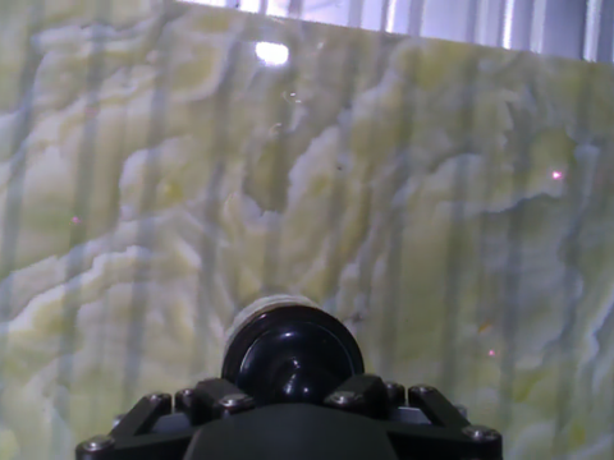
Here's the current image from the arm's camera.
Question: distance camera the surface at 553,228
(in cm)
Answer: Approx. 39.0 cm.

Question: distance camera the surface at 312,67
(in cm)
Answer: Approx. 37.5 cm.

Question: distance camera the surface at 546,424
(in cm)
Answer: Approx. 38.6 cm.

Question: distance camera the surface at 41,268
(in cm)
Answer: Approx. 35.3 cm.

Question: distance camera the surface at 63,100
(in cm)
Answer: Approx. 35.7 cm.

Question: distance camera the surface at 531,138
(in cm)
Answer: Approx. 39.0 cm.

